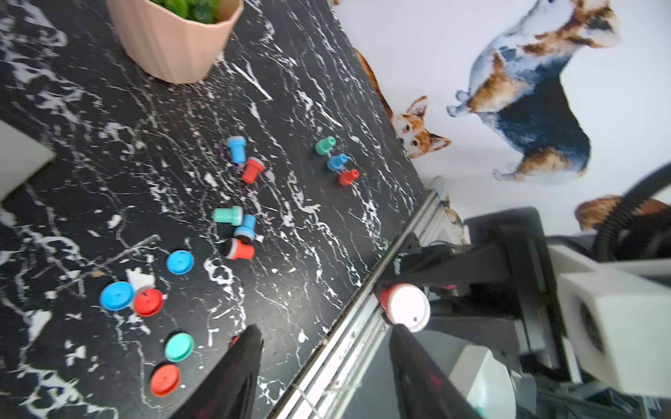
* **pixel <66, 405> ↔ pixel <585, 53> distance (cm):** 85
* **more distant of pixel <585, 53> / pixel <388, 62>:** pixel <388, 62>
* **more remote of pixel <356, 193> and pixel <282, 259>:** pixel <356, 193>
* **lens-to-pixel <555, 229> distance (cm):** 57
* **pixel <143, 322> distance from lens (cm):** 25
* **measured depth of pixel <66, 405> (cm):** 21
